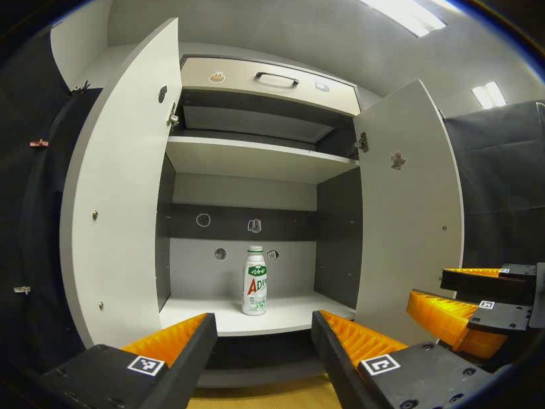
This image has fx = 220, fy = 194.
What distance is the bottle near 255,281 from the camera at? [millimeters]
487 mm, roughly.
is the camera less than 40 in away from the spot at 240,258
yes
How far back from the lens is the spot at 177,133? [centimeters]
Roughly 53.3 cm from the viewpoint.
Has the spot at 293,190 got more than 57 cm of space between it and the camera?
yes
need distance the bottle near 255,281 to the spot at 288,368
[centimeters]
Approximately 34.0 cm.
